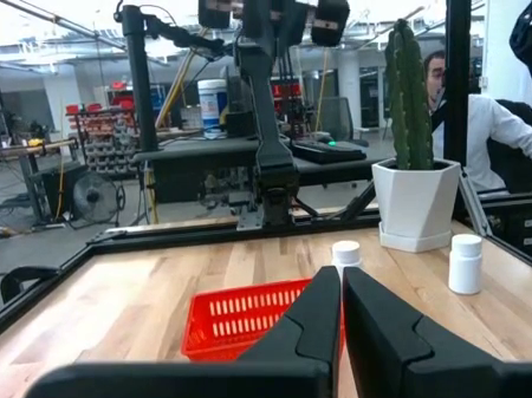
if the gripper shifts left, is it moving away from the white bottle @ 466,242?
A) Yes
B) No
A) Yes

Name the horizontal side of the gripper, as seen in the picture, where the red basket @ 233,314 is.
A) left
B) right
A) left

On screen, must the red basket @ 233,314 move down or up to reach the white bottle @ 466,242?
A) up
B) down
A) up

